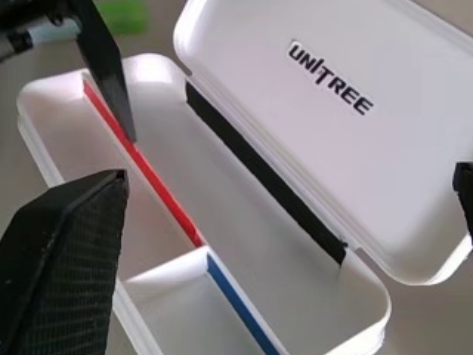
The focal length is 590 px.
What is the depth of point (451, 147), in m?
0.21
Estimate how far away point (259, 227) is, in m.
0.28
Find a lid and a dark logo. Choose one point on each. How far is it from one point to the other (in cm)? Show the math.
Lid: pixel (355, 90), depth ~ 24.8 cm
Dark logo: pixel (325, 79), depth ~ 26.0 cm
Offset in the image plane ~ 1.3 cm
Depth offset = 26.0 - 24.8 = 1.2 cm
Total distance = sqrt(offset in the image plane**2 + depth offset**2) = sqrt(1.3**2 + 1.2**2) = 1.8 cm
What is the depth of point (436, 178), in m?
0.22
